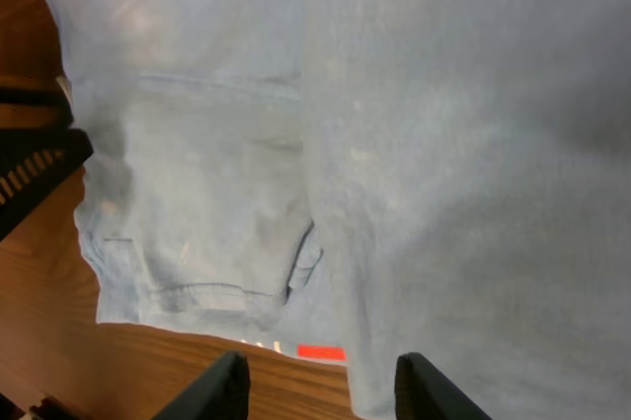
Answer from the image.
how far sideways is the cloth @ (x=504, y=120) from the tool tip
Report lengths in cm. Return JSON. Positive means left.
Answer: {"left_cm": -7.0}
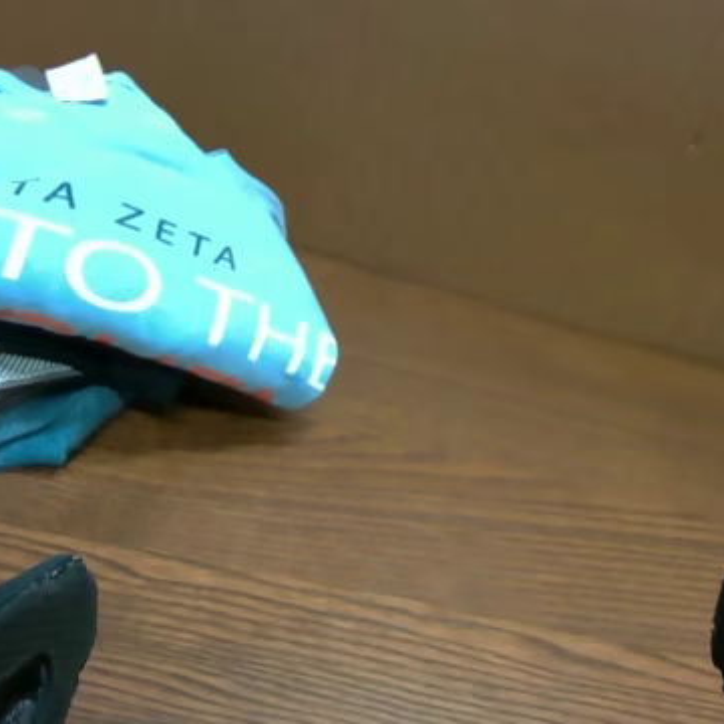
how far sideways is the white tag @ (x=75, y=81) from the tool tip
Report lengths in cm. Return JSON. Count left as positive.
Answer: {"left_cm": 17.4}
